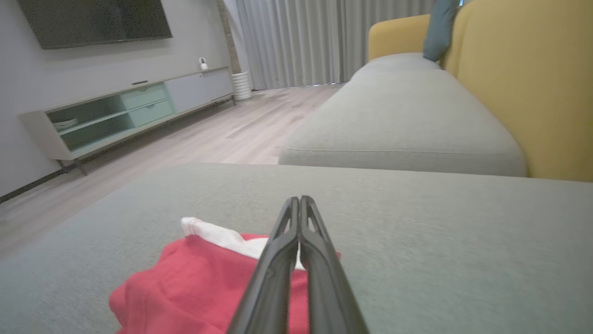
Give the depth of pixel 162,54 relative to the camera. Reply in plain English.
That's 95 inches.
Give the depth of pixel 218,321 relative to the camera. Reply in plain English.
That's 6 inches.
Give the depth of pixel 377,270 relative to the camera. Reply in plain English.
That's 8 inches.
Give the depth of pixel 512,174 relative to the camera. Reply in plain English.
That's 17 inches.
